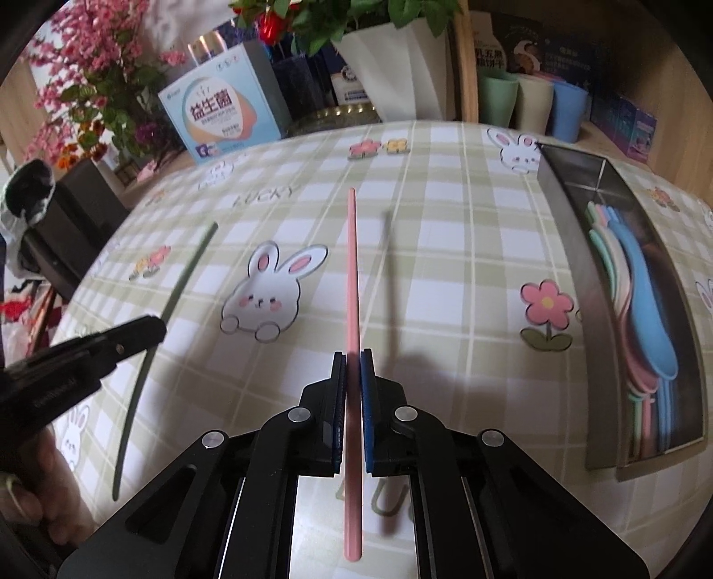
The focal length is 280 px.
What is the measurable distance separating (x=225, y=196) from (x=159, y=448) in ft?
1.030

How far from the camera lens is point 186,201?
0.370 metres

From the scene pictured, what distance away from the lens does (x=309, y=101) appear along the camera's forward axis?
20.40 inches

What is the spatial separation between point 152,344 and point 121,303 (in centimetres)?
20.6

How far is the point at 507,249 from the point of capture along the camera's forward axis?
181 mm

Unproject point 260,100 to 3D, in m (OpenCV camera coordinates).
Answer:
(-0.178, -0.378, 0.414)

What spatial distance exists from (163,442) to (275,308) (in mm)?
139

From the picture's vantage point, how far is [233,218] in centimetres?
28.7

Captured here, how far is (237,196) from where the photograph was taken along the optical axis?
0.321 m

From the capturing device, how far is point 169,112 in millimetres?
429

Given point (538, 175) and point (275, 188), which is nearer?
point (538, 175)

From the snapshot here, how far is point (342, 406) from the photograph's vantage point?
0.086 m

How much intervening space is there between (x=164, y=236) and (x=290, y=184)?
20.2 cm

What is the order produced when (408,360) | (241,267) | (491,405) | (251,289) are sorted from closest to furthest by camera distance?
(491,405), (408,360), (251,289), (241,267)

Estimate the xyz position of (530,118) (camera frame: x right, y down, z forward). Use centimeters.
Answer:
(27.9, -27.8, 29.6)

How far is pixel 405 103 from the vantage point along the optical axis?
1.051 ft

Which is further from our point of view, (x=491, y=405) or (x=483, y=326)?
(x=483, y=326)
